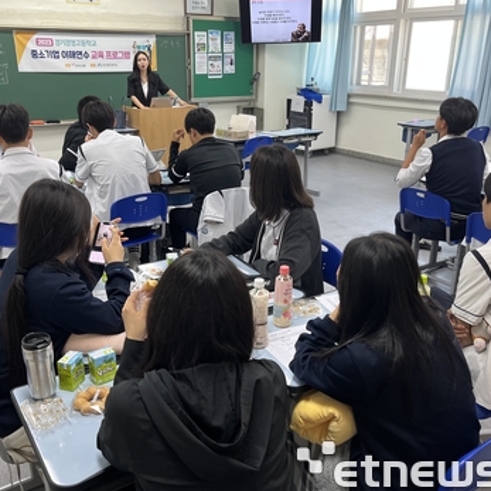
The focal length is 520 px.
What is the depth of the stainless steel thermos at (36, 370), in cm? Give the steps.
Opposite edges: (35, 332), (44, 399)
Physical span across the line of sight ≈ 18.0 cm
Apparent span = √((44 − 35)² + (399 − 332)²) = 68 px
Depth = focal length × physical span ÷ apparent span = 520 × 18.0 ÷ 68 = 137.6 cm
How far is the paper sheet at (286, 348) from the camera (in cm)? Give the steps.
Opposite edges: (304, 324), (284, 367)
Physical span across the line of sight ≈ 15.3 cm
Apparent span = √((304 − 284)² + (367 − 324)²) = 47 px
Depth = focal length × physical span ÷ apparent span = 520 × 15.3 ÷ 47 = 169.3 cm
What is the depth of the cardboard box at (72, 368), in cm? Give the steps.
Opposite edges: (71, 351), (71, 391)
Physical span across the line of sight ≈ 11.3 cm
Apparent span = 391 − 351 = 40 px
Depth = focal length × physical span ÷ apparent span = 520 × 11.3 ÷ 40 = 146.9 cm
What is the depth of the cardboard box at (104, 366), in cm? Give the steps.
Opposite edges: (103, 348), (103, 384)
Physical span across the line of sight ≈ 10.4 cm
Apparent span = 384 − 348 = 36 px
Depth = focal length × physical span ÷ apparent span = 520 × 10.4 ÷ 36 = 150.2 cm
